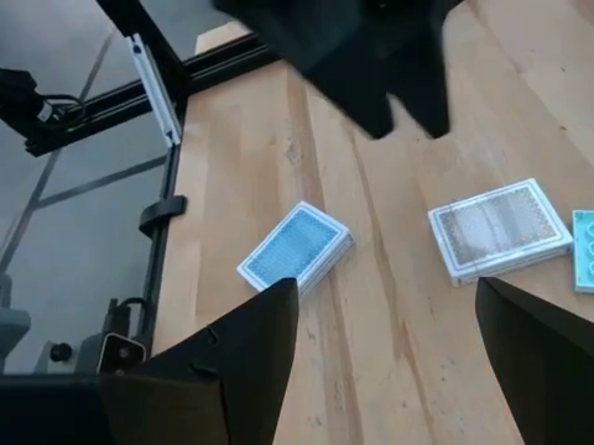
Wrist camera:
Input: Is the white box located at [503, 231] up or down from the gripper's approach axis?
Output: down
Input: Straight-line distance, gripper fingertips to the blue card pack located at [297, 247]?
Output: 25.1cm
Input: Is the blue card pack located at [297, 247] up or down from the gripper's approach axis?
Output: down
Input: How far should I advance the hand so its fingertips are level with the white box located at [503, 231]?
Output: 18.6cm
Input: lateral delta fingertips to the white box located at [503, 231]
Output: right 10.6cm
